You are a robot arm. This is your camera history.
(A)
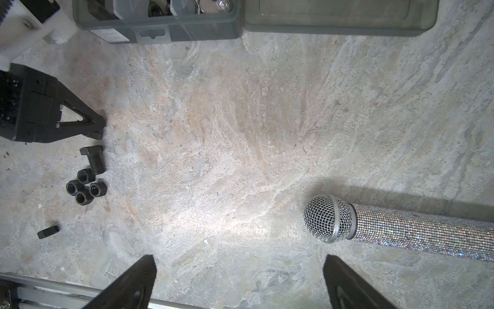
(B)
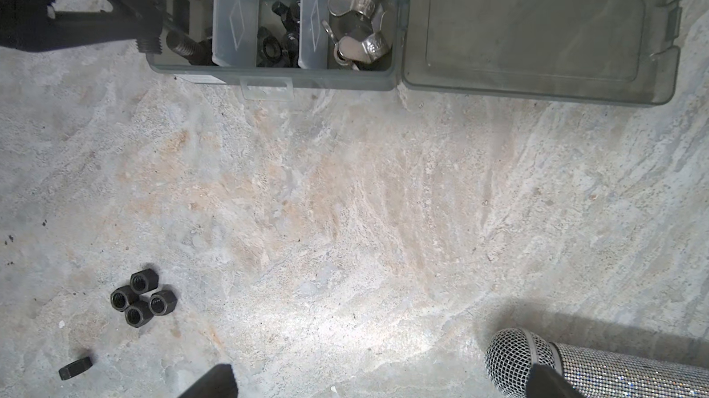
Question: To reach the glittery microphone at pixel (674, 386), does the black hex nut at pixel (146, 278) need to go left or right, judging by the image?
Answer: right

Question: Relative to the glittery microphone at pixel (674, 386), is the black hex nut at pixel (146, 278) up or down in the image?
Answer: up

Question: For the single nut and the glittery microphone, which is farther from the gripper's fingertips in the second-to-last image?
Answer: single nut

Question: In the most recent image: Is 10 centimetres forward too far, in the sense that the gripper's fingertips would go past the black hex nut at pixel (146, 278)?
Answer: no

